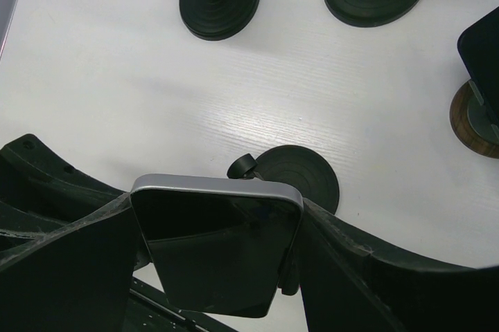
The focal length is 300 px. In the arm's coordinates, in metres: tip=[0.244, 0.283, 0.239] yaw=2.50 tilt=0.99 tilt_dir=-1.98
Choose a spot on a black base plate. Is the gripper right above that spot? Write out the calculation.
Black base plate: pixel (292, 165)
Spot straight below the gripper: (216, 201)
Gap right in the image ~ 0.013 m
Gap up in the image ~ 0.034 m
Image right, in the arm's axes = (cos(yaw), sin(yaw)) = (cos(2.50), sin(2.50)) = (-0.801, 0.598)
Image up, in the arm's axes = (-sin(yaw), cos(yaw)) = (-0.598, -0.801)
Move = gap right * image right + gap up * image up = 0.013 * (-0.801, 0.598) + 0.034 * (-0.598, -0.801) = (-0.031, -0.019) m
New position = tip + move = (0.244, 0.283) + (-0.031, -0.019) = (0.213, 0.264) m
Distance to move = sqrt((-0.031)**2 + (-0.019)**2) = 0.036 m
Lined up (within 0.02 m)? 0.036 >= 0.02, so no
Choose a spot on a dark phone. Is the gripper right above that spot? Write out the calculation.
Dark phone: pixel (488, 41)
Spot straight below the gripper: (216, 201)
Gap right in the image ~ 0.182 m
Gap up in the image ~ 0.129 m
Image right, in the arm's axes = (cos(yaw), sin(yaw)) = (cos(2.50), sin(2.50)) = (-0.801, 0.598)
Image up, in the arm's axes = (-sin(yaw), cos(yaw)) = (-0.598, -0.801)
Move = gap right * image right + gap up * image up = 0.182 * (-0.801, 0.598) + 0.129 * (-0.598, -0.801) = (-0.223, 0.006) m
New position = tip + move = (0.244, 0.283) + (-0.223, 0.006) = (0.021, 0.289) m
Distance to move = sqrt((-0.223)**2 + 0.006**2) = 0.223 m
Lined up (within 0.02 m)? 0.223 >= 0.02, so no
